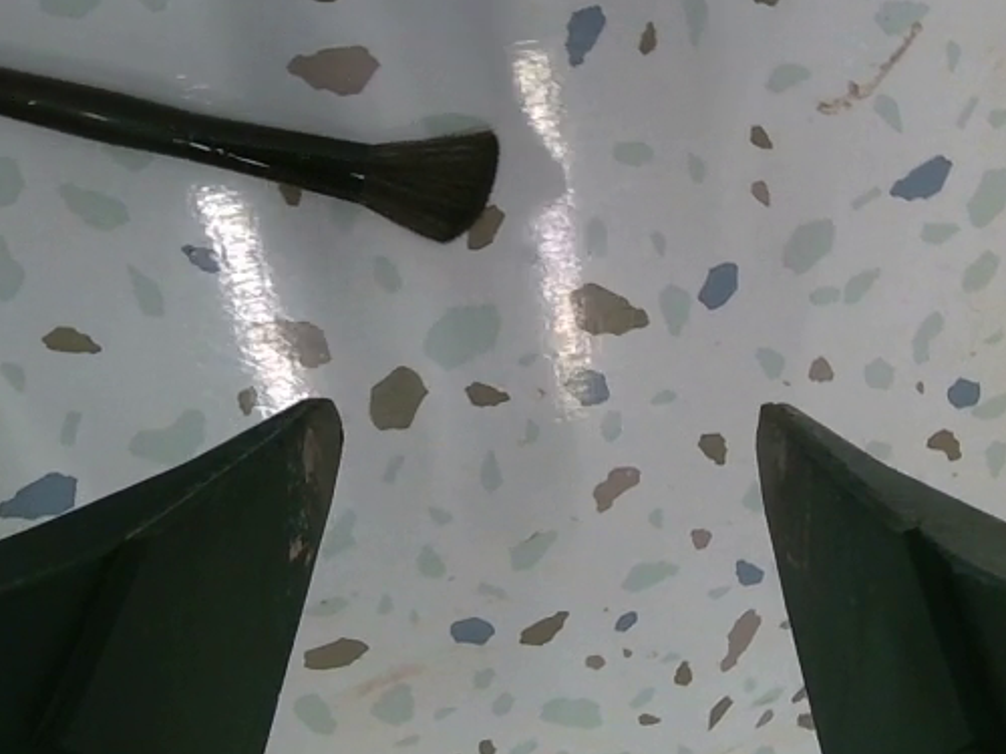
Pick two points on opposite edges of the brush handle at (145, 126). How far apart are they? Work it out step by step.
Actual size ~ 1.2 cm
Endpoints: (141, 150), (151, 101)
Size in the image = sqrt((151 - 141)**2 + (150 - 101)**2) = 50 px
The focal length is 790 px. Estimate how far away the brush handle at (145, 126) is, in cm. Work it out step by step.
Depth = focal length * actual size / size in the image = 790 * 1.2 / 50 = 19.0 cm
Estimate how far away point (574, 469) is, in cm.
25.6
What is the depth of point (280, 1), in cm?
18.3
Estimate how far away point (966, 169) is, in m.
0.251
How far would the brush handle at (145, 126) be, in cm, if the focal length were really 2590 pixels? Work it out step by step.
Depth = focal length * actual size / size in the image = 2590 * 1.2 / 50 = 62.2 cm
